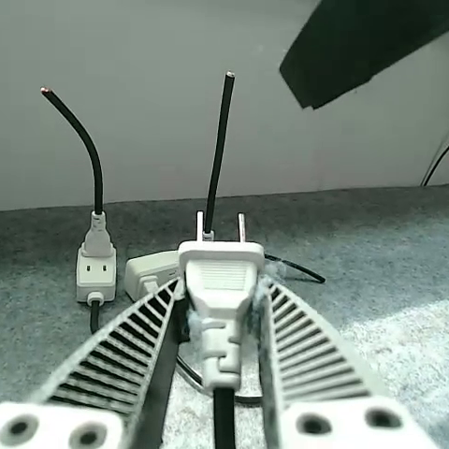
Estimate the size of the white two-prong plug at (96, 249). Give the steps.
Actual span ≈ 6.2 cm
Endpoints: (95, 300), (98, 215)
Apparent span = √((98 - 95)² + (300 - 215)²) = 85 px
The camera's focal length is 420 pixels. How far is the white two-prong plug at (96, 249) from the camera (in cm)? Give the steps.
Depth = focal length · actual span / apparent span = 420 · 6.2 / 85 = 30.6 cm
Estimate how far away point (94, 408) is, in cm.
8.1
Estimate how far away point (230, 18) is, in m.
0.412
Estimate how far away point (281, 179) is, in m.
0.536
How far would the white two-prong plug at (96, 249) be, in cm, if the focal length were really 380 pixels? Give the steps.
Depth = focal length · actual span / apparent span = 380 · 6.2 / 85 = 27.7 cm
